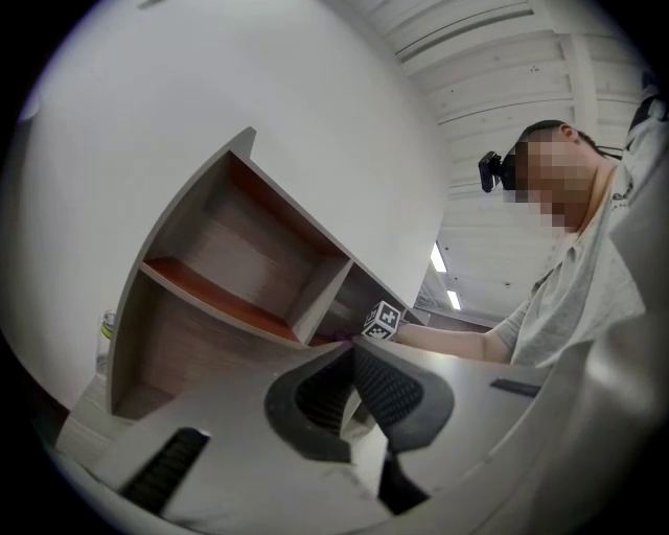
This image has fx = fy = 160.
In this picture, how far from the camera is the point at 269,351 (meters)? 0.367 meters
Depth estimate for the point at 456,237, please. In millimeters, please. 2175 millimeters
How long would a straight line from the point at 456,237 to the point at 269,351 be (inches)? 111.0 inches
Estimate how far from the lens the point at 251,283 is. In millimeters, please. 341 millimeters
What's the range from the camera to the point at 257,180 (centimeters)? 22.7 centimeters
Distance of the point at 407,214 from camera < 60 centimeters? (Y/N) N
